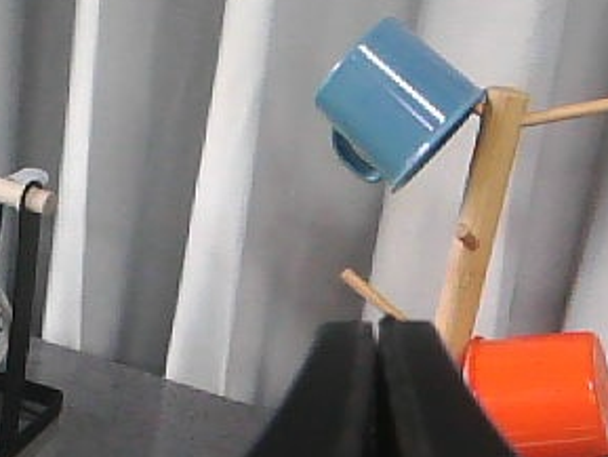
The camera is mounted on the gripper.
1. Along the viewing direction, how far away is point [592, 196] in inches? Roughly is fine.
26
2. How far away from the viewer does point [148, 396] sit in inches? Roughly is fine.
30
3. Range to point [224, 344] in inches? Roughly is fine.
30
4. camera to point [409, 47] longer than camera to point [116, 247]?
no
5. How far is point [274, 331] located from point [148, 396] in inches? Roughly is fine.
4
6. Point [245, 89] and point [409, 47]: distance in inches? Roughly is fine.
6
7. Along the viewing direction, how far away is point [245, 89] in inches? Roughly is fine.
26
